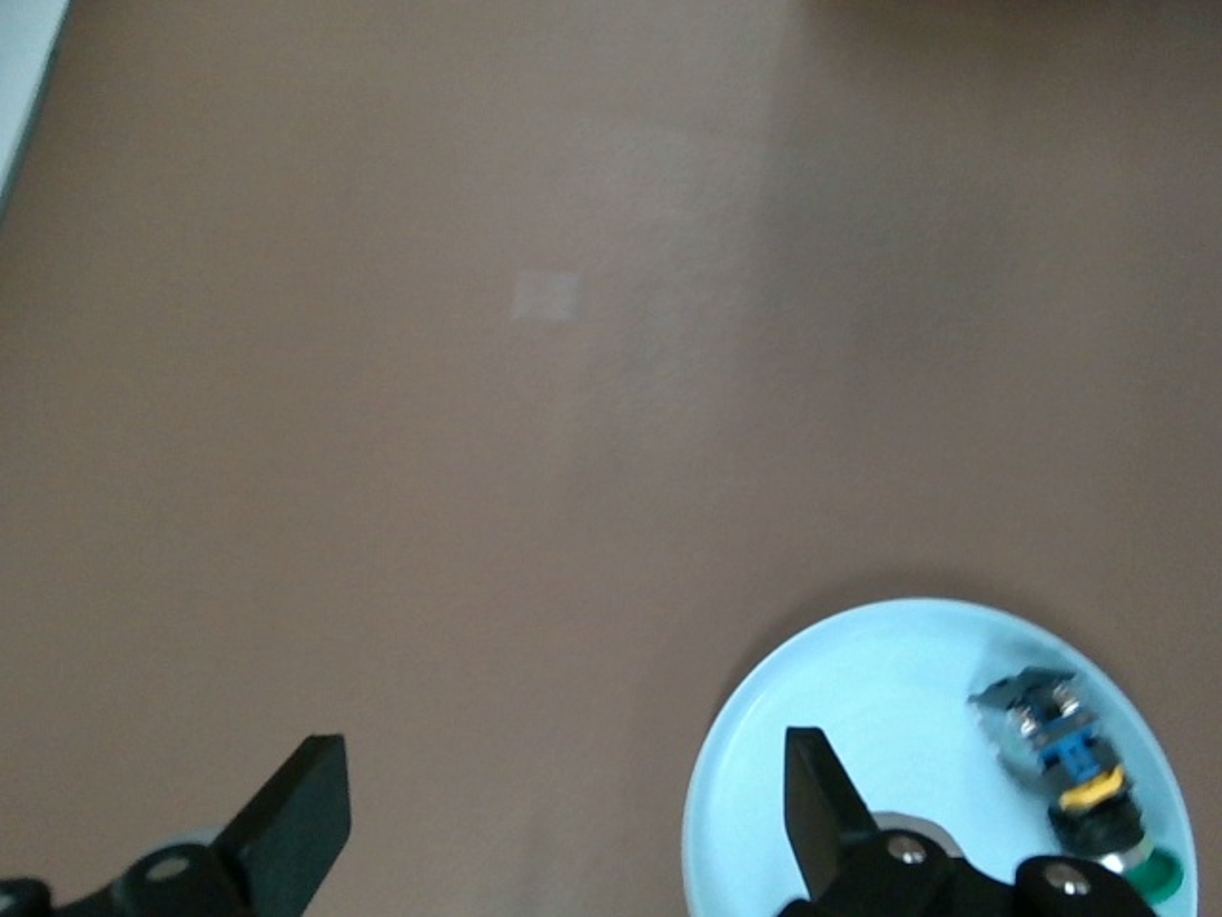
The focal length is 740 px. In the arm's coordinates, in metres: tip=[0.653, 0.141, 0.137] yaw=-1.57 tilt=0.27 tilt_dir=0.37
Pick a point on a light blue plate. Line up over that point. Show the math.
Light blue plate: pixel (884, 673)
Going straight down, the gripper lands at: (630, 671)
Offset right in the picture ~ 0.104 m
Offset up in the picture ~ -0.001 m
Picture right, in the arm's axes = (cos(yaw), sin(yaw)) = (cos(-1.57), sin(-1.57)) = (0.001, -1.000)
Picture up, in the arm's axes = (-sin(yaw), cos(yaw)) = (1.000, 0.001)
Move = offset right * picture right + offset up * picture up = 0.104 * (0.001, -1.000) + (-0.001) * (1.000, 0.001) = (-0.001, -0.104) m
Target = tip + move = (0.653, 0.141) + (-0.001, -0.104) = (0.652, 0.037) m
Length of the move = sqrt((-0.001)**2 + (-0.104)**2) = 0.104 m
Lined up before the move (within 0.02 m)? 0.104 >= 0.02, so no
